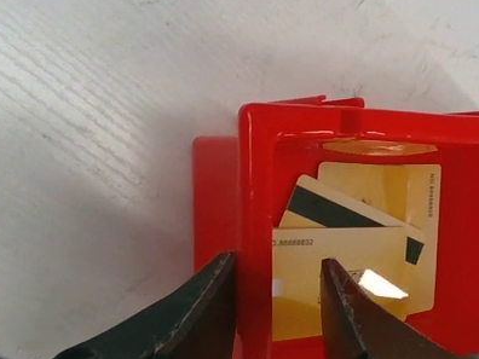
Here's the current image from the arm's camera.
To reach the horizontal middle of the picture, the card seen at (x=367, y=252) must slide left.
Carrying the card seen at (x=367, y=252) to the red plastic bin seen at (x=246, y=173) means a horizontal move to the left in the frame.
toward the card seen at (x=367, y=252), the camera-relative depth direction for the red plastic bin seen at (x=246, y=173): farther
